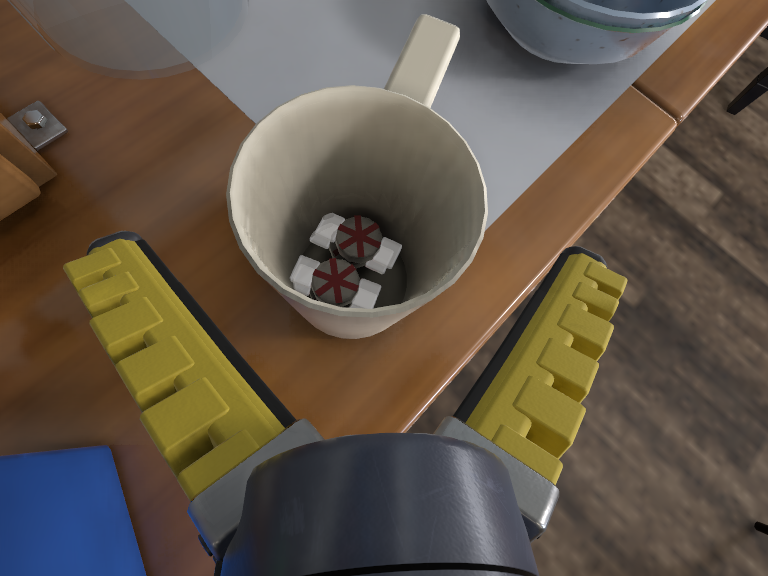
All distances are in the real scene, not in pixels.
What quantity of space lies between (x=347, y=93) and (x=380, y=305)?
0.098m

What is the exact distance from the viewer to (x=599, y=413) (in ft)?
3.417

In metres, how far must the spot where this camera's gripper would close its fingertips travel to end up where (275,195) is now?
0.058

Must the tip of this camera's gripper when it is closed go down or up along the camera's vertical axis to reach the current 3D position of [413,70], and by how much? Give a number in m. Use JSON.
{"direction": "up", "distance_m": 0.073}

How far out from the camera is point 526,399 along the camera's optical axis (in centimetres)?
8.2

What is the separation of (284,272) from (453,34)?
0.374 ft

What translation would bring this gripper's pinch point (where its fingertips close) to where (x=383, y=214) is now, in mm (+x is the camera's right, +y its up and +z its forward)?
(6, 30, 77)

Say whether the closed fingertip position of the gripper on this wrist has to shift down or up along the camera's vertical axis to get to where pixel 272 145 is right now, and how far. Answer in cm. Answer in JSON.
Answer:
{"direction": "up", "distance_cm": 4.2}

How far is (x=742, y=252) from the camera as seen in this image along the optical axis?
123.3cm

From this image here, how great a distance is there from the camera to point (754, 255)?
123.4cm

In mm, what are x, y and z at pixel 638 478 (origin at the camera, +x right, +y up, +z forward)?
(611, -457, 1004)

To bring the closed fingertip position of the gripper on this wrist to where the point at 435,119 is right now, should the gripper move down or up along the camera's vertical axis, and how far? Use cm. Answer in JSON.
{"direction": "up", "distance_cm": 5.1}

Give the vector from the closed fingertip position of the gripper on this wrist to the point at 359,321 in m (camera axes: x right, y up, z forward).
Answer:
(-0.001, -0.016, 0.005)

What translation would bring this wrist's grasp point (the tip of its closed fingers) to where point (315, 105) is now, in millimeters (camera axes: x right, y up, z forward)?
(-17, 56, 18)

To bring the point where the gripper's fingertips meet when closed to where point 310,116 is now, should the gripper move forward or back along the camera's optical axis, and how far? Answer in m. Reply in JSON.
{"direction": "forward", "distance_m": 0.021}

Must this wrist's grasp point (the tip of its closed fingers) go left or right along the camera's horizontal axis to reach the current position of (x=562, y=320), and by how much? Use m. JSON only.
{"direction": "right", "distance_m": 0.048}

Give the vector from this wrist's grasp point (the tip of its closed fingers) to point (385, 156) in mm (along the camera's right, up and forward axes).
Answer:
(7, 47, 43)

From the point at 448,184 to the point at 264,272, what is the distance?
0.244 ft

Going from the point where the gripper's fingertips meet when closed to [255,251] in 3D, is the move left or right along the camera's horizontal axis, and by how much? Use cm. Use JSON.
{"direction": "left", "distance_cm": 3.3}

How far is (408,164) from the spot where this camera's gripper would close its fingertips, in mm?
62
